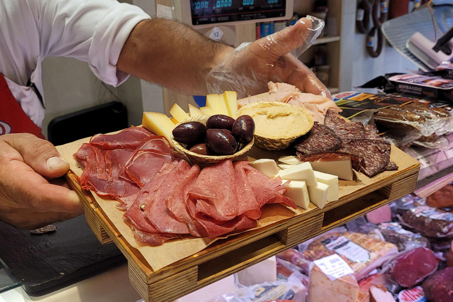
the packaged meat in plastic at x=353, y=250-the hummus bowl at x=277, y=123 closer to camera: the hummus bowl
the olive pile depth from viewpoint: 59.1 centimetres
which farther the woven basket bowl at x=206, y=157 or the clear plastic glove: the clear plastic glove
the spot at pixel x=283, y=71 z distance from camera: 87.6 centimetres
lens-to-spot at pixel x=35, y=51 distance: 94.8 centimetres
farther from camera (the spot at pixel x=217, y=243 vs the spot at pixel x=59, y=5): the spot at pixel x=59, y=5
